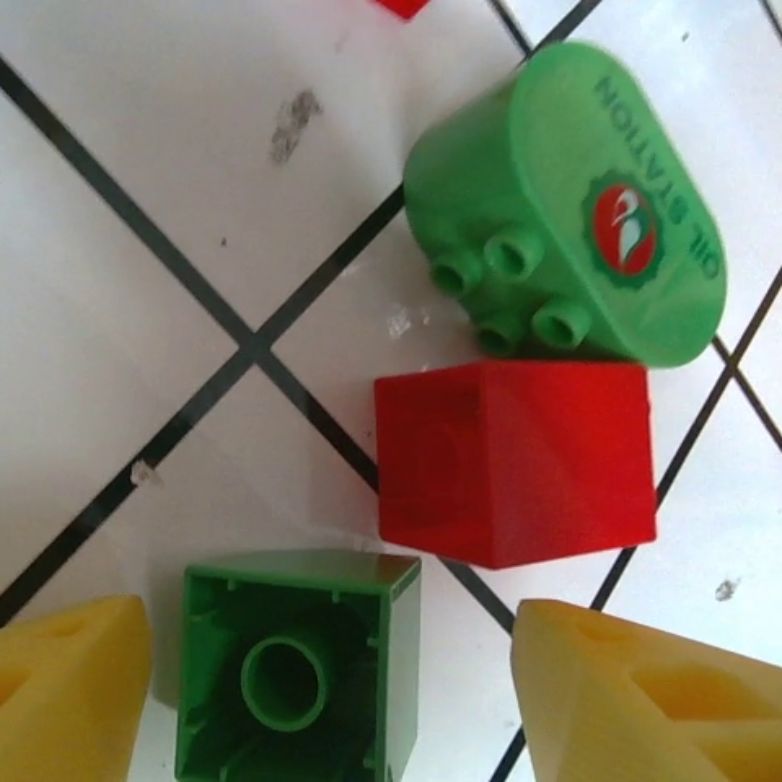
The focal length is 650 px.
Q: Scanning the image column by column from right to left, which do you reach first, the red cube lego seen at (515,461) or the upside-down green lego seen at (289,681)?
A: the red cube lego
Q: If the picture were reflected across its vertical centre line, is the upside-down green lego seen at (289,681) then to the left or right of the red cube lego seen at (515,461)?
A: right
